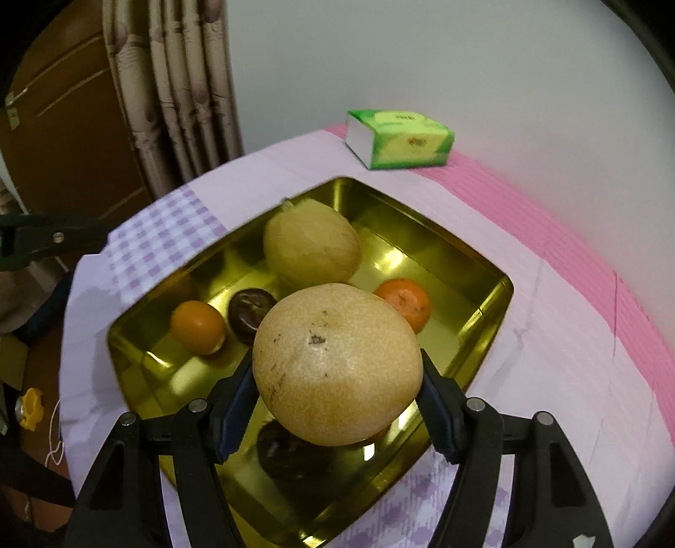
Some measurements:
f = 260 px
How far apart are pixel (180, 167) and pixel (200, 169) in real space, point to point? roughly 9.9 centimetres
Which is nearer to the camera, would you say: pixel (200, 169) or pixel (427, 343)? pixel (427, 343)
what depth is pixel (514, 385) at roughly 16.3 centimetres
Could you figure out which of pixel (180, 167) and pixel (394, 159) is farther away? pixel (180, 167)
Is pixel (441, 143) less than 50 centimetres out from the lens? yes
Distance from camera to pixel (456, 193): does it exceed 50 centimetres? no
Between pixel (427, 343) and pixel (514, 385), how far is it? roughly 8.7 centimetres
